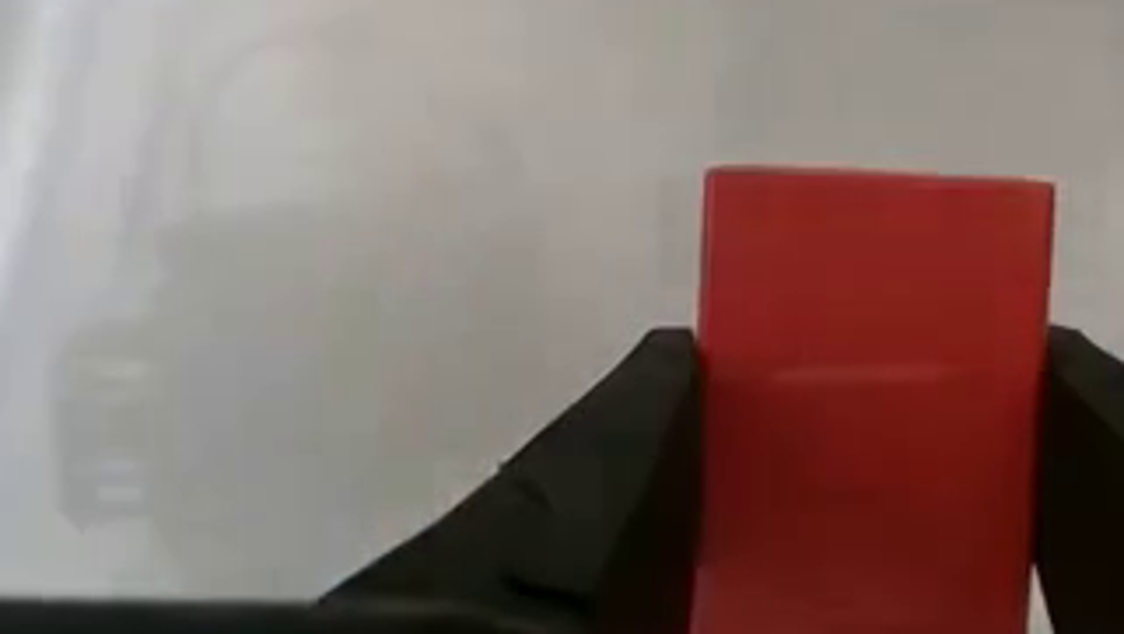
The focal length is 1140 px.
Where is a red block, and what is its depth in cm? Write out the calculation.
Pixel: (873, 274)
Edges: (706, 492), (1028, 506)
Size in pixels = √((1028 − 706)² + (506 − 492)²) = 322 px
Physical size ≈ 2.6 cm
Distance from the camera = focal length × physical size / size in pixels = 1140 × 2.6 / 322 = 9.2 cm
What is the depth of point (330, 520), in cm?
20.0
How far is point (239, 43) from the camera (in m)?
0.20
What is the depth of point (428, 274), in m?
0.21
